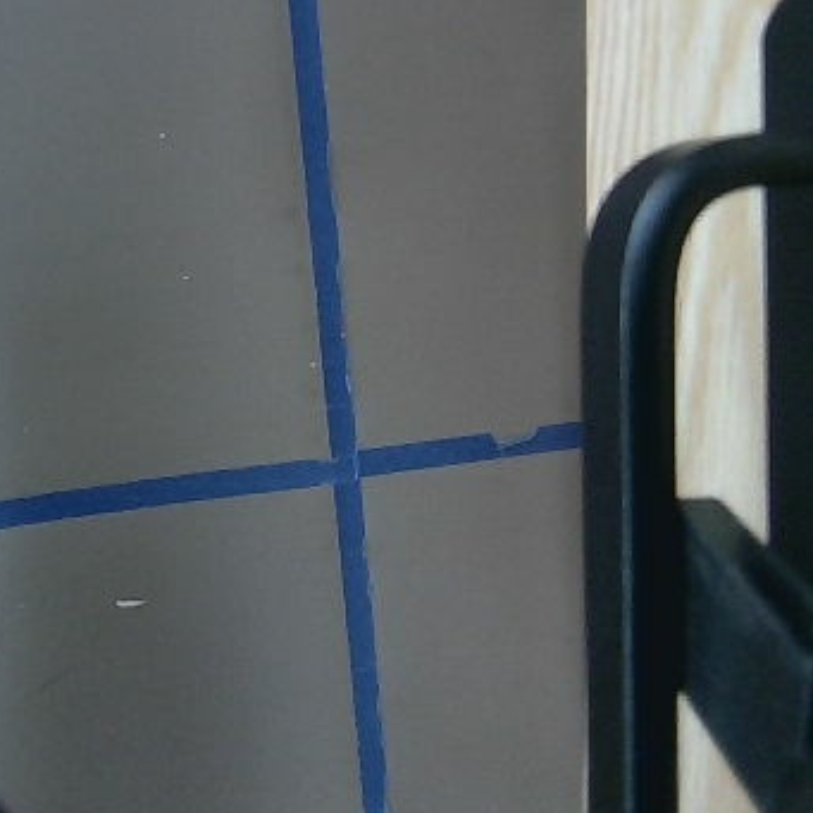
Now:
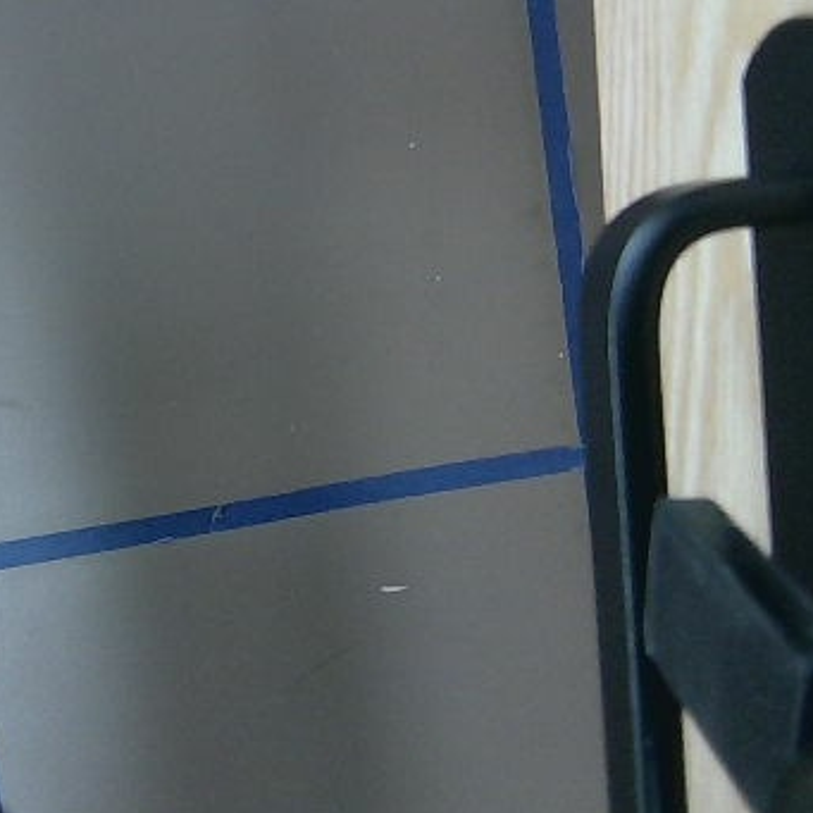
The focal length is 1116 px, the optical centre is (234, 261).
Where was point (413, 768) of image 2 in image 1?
[145, 794]
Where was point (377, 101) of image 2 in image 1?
[126, 86]
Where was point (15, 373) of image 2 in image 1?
out of view
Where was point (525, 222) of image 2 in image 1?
[280, 223]
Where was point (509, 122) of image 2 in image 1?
[265, 117]
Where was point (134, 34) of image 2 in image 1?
out of view
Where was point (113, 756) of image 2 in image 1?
out of view
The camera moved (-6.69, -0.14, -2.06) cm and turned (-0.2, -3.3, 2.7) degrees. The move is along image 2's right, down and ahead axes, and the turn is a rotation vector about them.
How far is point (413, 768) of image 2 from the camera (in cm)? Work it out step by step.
Same point in image 1: (145, 794)
Lens distortion: small
With the camera's turn undone = (145, 794) rotated by (0.2, 3.3, -2.7) degrees = (235, 790)
Disparity in x = 235 - 413 = -178 px
Pixels from centre = 235 - 234 = 1 px
Depth = (focal length · move right - pixels from centre · move ahead) / disparity = (1116 · (-6.69) - 1 · (-2.06)) / (-178) = (-7466.04 - (-2.06)) / (-178) = -7463.98 / (-178) = 41.9 cm
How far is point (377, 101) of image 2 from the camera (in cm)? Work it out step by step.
Same point in image 1: (126, 86)
Lens distortion: small
With the camera's turn undone = (126, 86) rotated by (0.2, 3.3, -2.7) degrees = (182, 86)
Disparity in x = 182 - 377 = -195 px
Pixels from centre = 182 - 234 = -52 px
Depth = (focal length · move right - pixels from centre · move ahead) / disparity = (1116 · (-6.69) - (-52) · (-2.06)) / (-195) = (-7466.04 - 107.12) / (-195) = -7573.16 / (-195) = 38.8 cm
